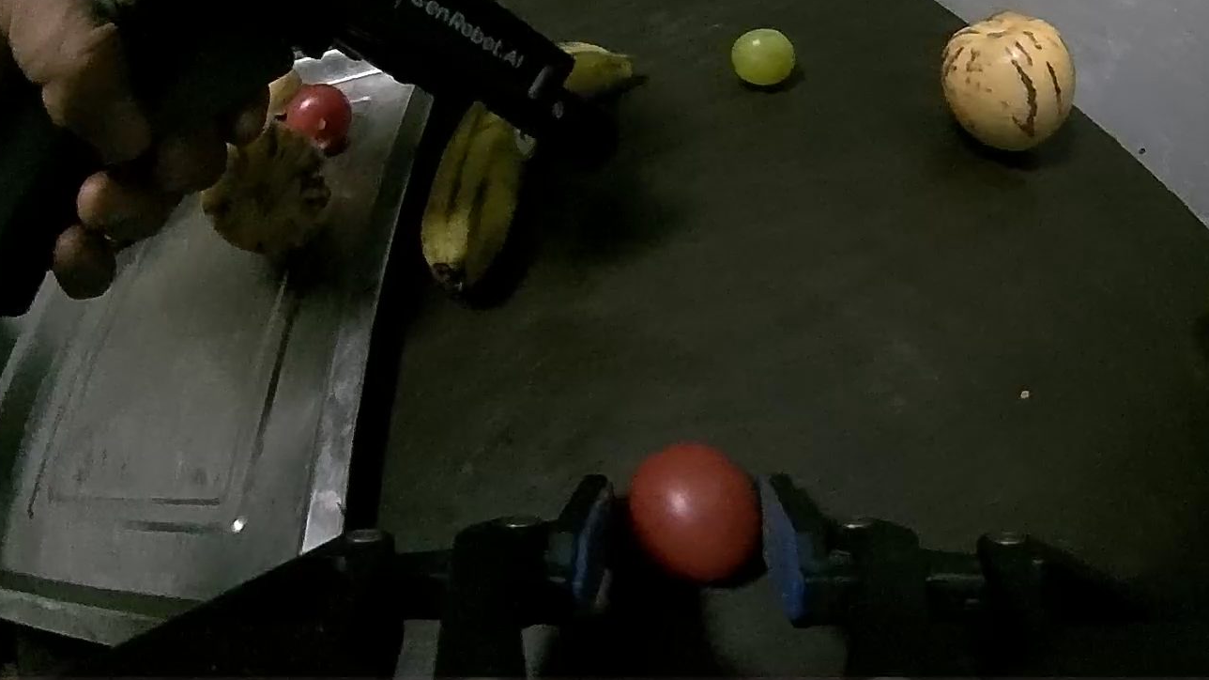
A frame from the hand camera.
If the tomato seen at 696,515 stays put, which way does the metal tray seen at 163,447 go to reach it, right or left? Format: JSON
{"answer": "right"}
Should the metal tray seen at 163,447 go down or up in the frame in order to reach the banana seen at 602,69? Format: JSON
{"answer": "up"}
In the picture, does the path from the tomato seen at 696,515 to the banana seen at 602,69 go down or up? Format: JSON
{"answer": "up"}
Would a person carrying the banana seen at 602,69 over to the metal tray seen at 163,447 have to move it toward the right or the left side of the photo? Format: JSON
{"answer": "left"}
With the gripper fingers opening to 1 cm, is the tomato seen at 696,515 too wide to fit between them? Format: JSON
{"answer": true}
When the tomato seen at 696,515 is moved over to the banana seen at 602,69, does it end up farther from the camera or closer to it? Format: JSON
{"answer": "farther"}
